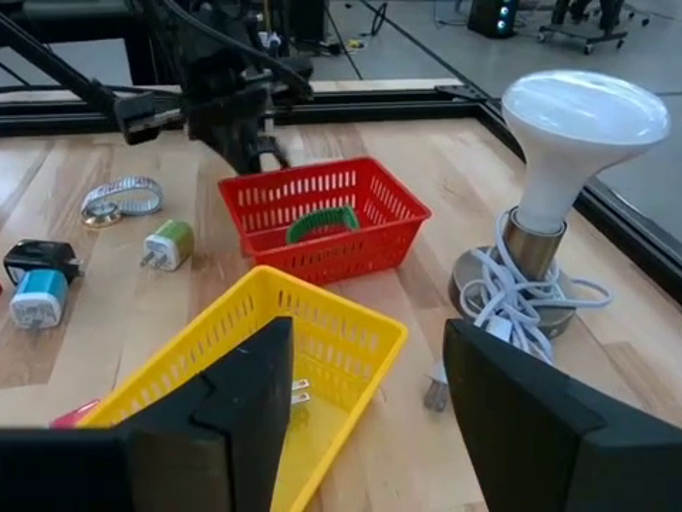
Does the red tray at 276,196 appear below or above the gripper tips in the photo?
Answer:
above
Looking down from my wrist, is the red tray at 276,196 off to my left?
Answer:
yes
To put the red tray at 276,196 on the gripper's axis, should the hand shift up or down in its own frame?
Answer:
down
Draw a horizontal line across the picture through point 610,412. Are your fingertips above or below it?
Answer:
above
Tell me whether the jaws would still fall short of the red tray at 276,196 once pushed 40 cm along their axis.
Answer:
no
